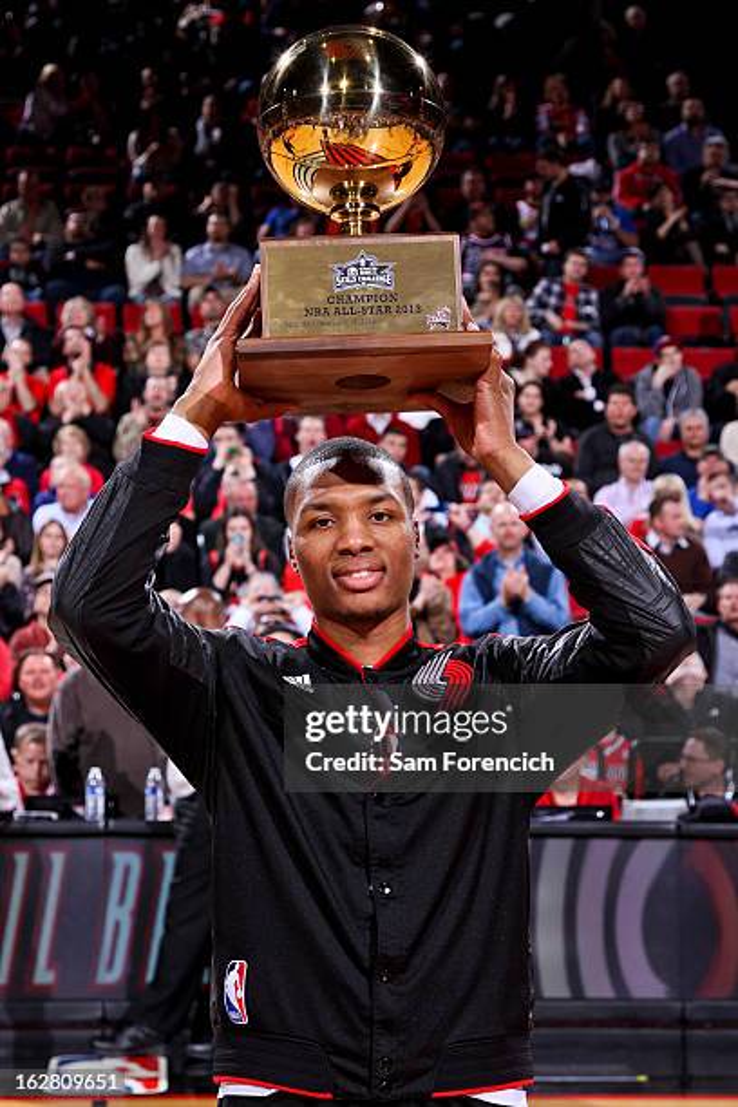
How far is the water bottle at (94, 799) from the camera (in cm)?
590.6
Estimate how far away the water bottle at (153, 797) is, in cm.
600.0
